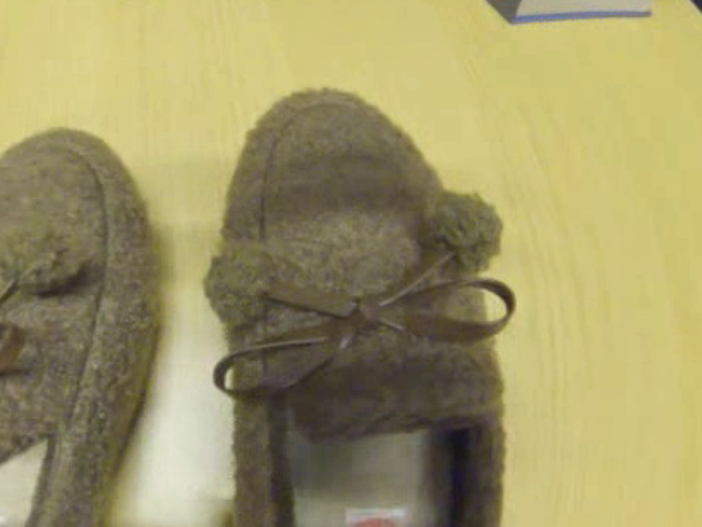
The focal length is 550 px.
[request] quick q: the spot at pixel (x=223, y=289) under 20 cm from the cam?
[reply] Yes.
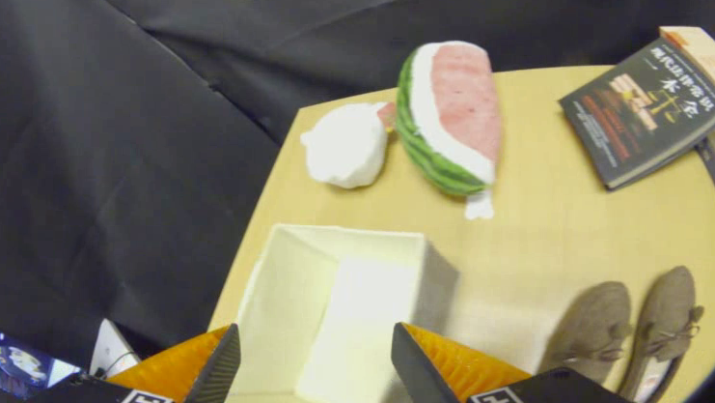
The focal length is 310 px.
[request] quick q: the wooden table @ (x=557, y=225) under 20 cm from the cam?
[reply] No.
